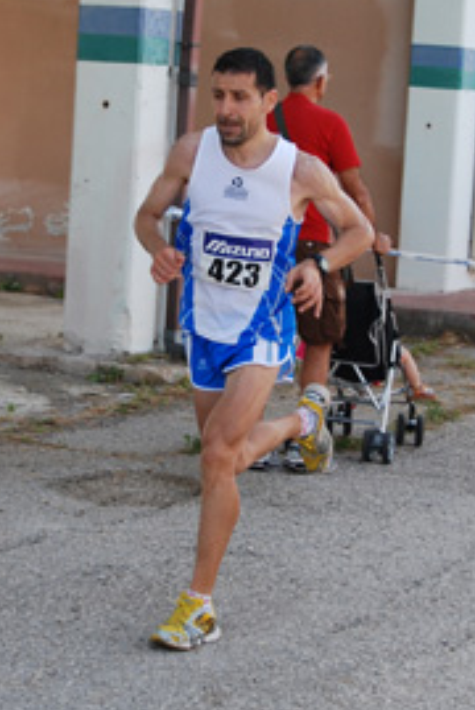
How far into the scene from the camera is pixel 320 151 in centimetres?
872

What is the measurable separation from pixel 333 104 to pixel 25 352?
5.16 m

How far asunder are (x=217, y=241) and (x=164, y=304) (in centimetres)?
500

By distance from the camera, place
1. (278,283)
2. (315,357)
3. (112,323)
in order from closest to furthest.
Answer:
(278,283) < (315,357) < (112,323)

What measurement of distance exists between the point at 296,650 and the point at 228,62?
6.32 ft

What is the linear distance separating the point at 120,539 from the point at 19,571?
0.62 metres

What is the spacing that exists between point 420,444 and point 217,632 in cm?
356

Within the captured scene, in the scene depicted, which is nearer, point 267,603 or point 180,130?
point 267,603

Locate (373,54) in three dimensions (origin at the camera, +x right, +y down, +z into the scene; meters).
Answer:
(1.12, -2.48, 15.01)

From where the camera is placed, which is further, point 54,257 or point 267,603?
point 54,257

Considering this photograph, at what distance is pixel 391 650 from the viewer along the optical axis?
19.5 ft

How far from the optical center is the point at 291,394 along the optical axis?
10.8 m

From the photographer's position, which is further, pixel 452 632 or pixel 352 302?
pixel 352 302

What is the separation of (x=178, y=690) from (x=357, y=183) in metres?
3.82

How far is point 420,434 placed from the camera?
924 cm

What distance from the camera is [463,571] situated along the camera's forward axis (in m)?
6.97

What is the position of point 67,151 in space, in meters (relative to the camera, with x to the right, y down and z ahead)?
(-1.53, -1.83, 16.45)

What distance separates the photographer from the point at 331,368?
30.1ft

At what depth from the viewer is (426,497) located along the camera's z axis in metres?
8.21

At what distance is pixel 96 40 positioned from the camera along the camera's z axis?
35.2ft

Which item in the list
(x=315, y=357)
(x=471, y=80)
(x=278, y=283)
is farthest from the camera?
(x=471, y=80)

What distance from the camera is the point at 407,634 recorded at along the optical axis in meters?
6.12

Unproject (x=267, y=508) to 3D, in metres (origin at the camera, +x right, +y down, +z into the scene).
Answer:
(0.13, 0.65, 7.89)
